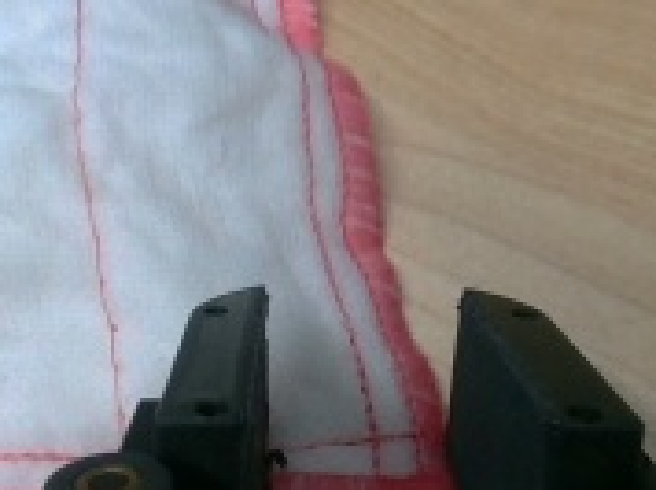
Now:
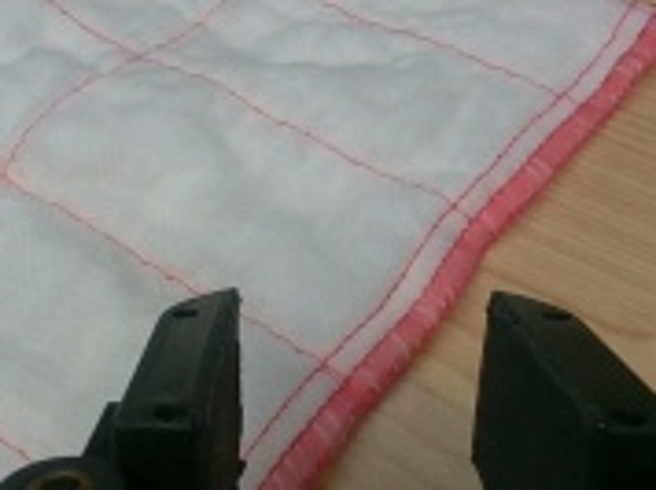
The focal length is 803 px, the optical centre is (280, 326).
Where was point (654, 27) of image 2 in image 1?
out of view
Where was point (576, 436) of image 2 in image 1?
on the gripper
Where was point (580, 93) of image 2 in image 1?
out of view
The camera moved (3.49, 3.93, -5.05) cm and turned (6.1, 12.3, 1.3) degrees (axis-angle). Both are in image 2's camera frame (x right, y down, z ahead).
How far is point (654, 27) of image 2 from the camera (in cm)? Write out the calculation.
In image 1: out of view, so can't triangulate
Estimated depth: about 19.8 cm
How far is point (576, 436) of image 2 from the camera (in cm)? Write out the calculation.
In image 1: it moves with the camera, so can't triangulate
Estimated depth: about 7.3 cm
